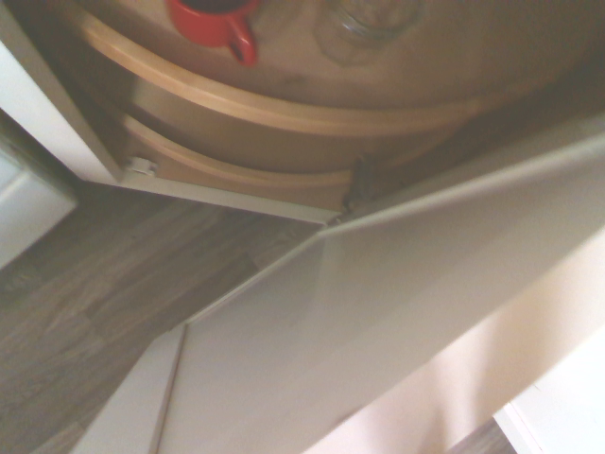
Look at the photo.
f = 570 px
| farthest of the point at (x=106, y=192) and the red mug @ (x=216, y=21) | the point at (x=106, y=192) |
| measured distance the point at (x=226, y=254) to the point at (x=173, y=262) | 8 centimetres |
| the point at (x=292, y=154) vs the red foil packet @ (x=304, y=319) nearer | can't see any red foil packet |
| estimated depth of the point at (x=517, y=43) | 54 centimetres |
